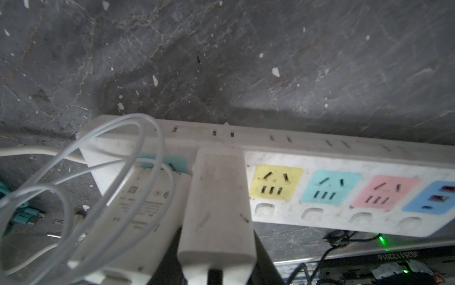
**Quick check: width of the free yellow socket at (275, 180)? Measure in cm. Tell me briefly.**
Somewhere near 3.3 cm.

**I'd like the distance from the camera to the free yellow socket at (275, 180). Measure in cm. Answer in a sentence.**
That's 11.6 cm.

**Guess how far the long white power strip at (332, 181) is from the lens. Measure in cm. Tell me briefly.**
Roughly 11.4 cm from the viewpoint.

